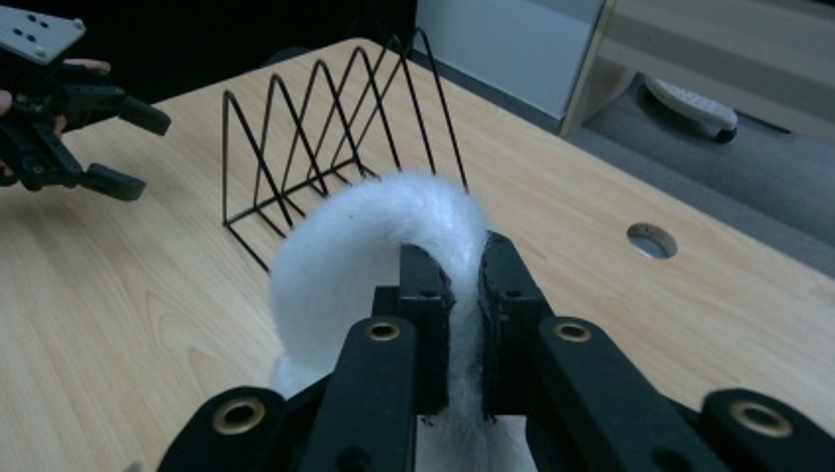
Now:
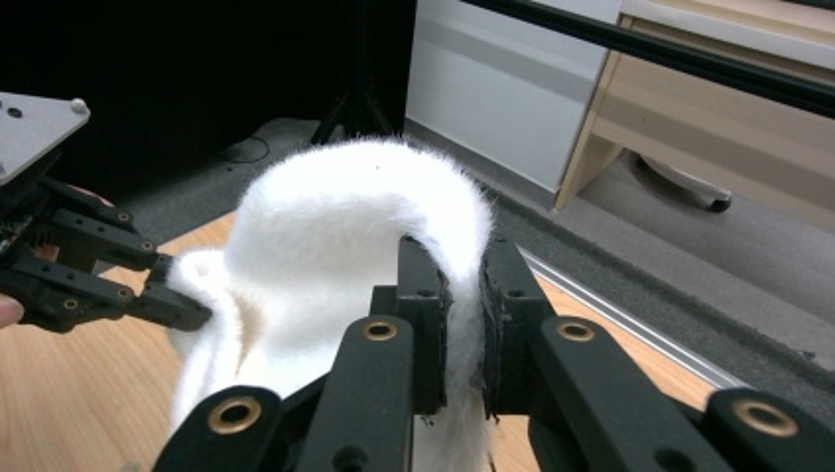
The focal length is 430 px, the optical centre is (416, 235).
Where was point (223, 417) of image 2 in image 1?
on the gripper
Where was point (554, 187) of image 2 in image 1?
[559, 114]
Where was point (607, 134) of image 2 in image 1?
[613, 56]
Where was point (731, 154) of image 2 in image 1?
[733, 68]
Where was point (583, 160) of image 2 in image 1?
[589, 85]
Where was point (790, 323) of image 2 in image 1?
[782, 240]
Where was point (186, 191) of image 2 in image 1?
hidden
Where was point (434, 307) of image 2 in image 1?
on the gripper
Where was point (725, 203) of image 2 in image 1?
[730, 133]
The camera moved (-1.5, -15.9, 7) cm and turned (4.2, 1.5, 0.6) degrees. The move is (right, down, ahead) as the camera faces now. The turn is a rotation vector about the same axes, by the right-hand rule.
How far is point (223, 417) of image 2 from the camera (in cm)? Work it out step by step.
In image 1: it moves with the camera, so can't triangulate
Depth ≈ 5.5 cm
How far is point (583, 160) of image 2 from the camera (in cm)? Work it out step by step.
In image 1: (589, 85)
Lens distortion: small
With the camera's turn undone = (589, 85) rotated by (-4.2, -1.5, -0.6) degrees = (571, 119)
Parallax in y = 119 − 160 = -41 px
Pixels from centre = 119 − 235 = -116 px
Depth = (focal length × move down − pixels from centre × move ahead) / parallax = (430 × (-15.9) − (-116) × 7) / (-41) = (-6837 − (-812)) / (-41) = -6025 / (-41) = 147.0 cm
